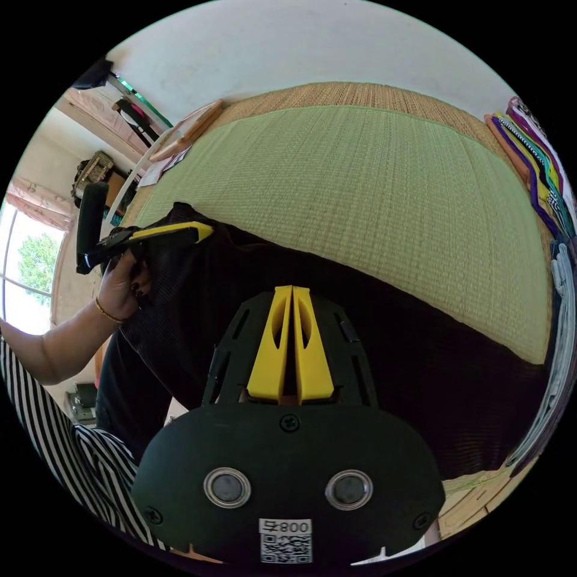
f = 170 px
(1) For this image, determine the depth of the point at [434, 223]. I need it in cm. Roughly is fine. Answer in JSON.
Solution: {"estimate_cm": 21}
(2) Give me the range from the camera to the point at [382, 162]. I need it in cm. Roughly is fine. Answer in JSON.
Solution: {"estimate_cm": 25}
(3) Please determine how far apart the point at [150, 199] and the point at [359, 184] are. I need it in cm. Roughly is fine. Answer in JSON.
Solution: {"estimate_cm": 87}
